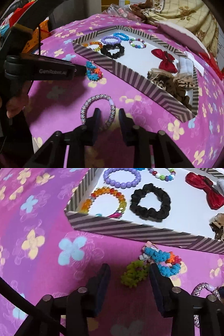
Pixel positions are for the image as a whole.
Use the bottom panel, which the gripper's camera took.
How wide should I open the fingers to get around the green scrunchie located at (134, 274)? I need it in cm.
2.3 cm
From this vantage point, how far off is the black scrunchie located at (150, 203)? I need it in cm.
18.2 cm
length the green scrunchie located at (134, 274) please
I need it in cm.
3.3 cm
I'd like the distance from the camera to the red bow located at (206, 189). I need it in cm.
21.9 cm
